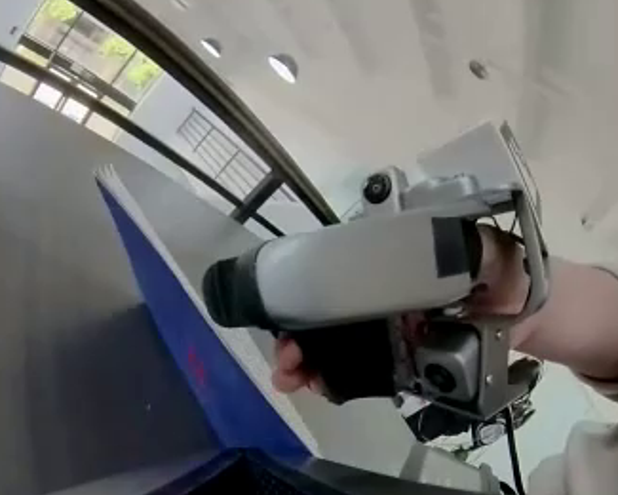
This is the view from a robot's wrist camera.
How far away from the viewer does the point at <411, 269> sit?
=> 0.089 metres
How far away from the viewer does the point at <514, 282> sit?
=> 0.130 metres
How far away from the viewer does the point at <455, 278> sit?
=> 0.093 metres
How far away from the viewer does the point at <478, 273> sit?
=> 0.121 metres
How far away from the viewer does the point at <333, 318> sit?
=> 0.080 metres
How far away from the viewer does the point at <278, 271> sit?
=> 0.079 metres
